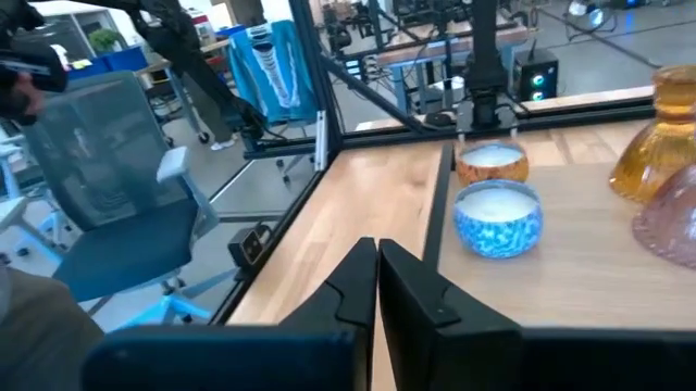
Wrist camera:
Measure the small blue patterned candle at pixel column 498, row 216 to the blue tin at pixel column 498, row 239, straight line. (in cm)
1.9 centimeters
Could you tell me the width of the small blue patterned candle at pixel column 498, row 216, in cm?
5.8 centimeters
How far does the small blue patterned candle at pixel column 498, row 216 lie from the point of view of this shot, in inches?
9.8 inches
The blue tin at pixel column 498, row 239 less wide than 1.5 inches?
No
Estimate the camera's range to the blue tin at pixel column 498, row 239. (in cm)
23.8 centimeters
